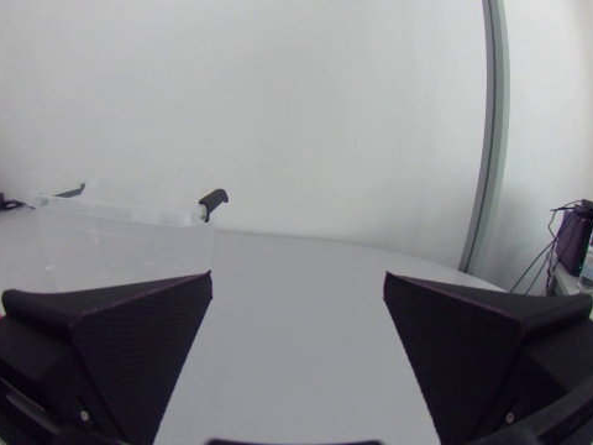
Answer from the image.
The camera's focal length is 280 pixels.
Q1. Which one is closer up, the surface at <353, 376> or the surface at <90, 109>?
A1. the surface at <353, 376>

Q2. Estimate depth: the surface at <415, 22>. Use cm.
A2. 66.6 centimeters

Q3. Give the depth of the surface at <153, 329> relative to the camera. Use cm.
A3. 6.2 centimeters

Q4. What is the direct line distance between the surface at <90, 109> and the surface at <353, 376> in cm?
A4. 97.0 centimeters

